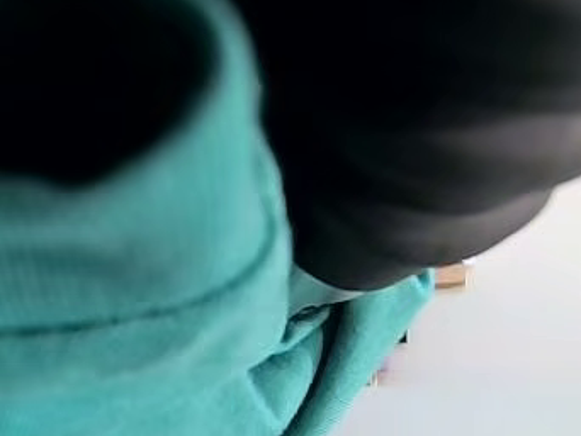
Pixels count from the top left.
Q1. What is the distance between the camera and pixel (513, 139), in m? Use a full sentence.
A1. The distance from the camera to pixel (513, 139) is 0.106 metres.

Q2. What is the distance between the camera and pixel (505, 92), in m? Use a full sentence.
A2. The distance from the camera to pixel (505, 92) is 0.102 metres.

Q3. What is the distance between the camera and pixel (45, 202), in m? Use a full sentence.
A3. The distance from the camera to pixel (45, 202) is 0.076 metres.

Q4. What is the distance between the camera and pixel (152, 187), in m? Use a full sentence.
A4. The distance from the camera to pixel (152, 187) is 0.082 metres.

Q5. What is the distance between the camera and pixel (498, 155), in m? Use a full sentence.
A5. The distance from the camera to pixel (498, 155) is 0.106 metres.

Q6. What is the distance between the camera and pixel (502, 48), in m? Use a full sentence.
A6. The distance from the camera to pixel (502, 48) is 0.098 metres.

